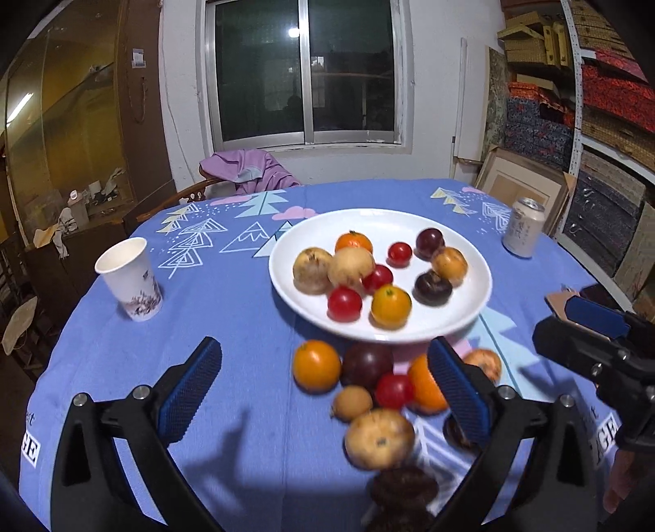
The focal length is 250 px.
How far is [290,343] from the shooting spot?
0.226 metres

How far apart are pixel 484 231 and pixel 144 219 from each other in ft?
3.514

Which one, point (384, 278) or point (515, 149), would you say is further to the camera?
point (515, 149)

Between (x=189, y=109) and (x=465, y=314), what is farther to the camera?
(x=189, y=109)

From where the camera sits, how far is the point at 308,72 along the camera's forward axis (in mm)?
1078

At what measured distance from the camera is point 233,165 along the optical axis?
3.288 ft

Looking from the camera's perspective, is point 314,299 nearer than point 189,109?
Yes

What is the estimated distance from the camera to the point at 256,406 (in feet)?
0.568

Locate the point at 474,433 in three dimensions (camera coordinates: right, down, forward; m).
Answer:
(0.049, 0.053, 0.058)

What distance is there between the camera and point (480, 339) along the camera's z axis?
0.701ft

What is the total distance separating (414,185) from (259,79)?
3.883 ft

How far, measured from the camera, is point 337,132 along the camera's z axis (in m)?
1.317

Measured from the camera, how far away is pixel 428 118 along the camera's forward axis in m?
1.183

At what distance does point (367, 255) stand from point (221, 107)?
4.851 feet

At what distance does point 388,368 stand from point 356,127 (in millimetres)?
1486

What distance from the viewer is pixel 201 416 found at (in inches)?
6.35

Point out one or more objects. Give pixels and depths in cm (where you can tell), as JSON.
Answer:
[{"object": "orange", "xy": [426, 389], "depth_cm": 15.0}, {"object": "purple garment", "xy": [246, 172], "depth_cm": 99.7}, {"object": "blue patterned tablecloth", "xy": [229, 311], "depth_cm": 26.2}, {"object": "silver drink can", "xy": [524, 232], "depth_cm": 30.4}, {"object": "window", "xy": [307, 70]}, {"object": "white paper cup", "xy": [129, 278], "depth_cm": 21.2}]

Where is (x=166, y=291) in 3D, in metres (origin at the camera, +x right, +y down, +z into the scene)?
(-0.213, 0.030, 0.292)
